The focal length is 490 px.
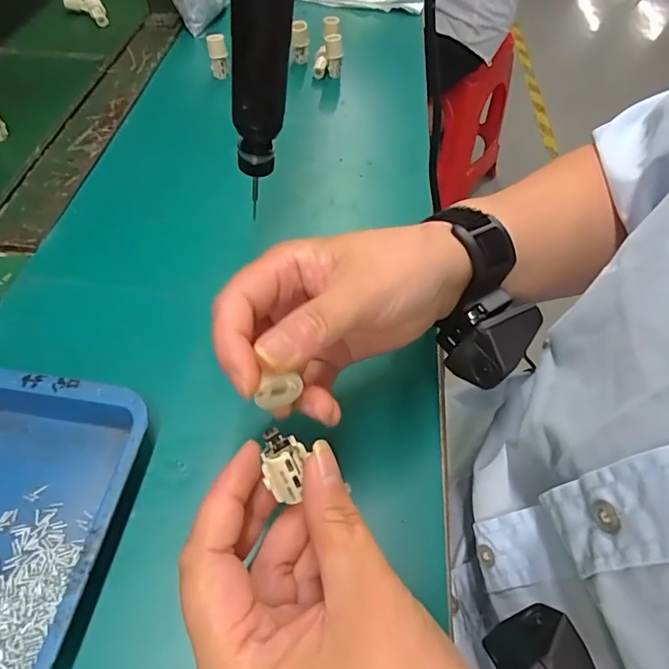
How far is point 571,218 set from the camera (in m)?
0.298

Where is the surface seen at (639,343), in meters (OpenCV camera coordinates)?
(0.116, 0.003, 0.188)

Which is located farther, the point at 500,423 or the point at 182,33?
the point at 182,33

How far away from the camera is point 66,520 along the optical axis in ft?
0.851

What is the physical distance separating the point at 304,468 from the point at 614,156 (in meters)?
0.282

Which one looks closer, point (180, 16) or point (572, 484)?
point (572, 484)

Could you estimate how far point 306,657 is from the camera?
14.3cm

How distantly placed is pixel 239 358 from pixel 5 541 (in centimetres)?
17.3

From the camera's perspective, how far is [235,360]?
0.625 ft

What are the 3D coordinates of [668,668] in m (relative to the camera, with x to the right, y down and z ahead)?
(0.099, 0.099, 0.146)

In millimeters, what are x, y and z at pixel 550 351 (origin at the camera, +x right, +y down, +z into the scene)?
(117, 9, 266)

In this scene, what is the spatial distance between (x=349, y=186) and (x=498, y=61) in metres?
1.048

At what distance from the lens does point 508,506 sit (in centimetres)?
27.1

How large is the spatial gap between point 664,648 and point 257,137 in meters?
0.309

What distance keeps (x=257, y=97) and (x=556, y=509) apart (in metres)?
0.269

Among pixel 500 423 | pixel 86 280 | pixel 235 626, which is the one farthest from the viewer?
pixel 86 280

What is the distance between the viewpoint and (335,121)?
0.511m

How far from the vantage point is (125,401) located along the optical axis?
0.281 metres

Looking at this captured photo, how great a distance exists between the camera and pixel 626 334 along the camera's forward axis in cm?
19.7

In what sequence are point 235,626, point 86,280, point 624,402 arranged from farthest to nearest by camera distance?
1. point 86,280
2. point 624,402
3. point 235,626

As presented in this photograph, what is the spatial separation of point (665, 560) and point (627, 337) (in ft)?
0.271

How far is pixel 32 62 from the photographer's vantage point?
0.557 metres

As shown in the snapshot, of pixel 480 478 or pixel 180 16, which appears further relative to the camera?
pixel 180 16
